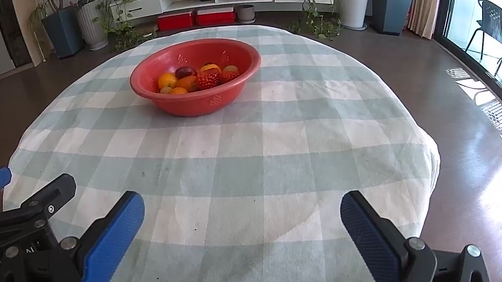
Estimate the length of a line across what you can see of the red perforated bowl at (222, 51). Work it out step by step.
Physical size ≈ 17.4 cm
Opposite edges: (133, 90), (260, 65)
Apparent size = √((260 − 133)² + (90 − 65)²) = 129 px
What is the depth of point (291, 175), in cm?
24.8
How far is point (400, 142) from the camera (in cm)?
25.8
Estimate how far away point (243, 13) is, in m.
2.014
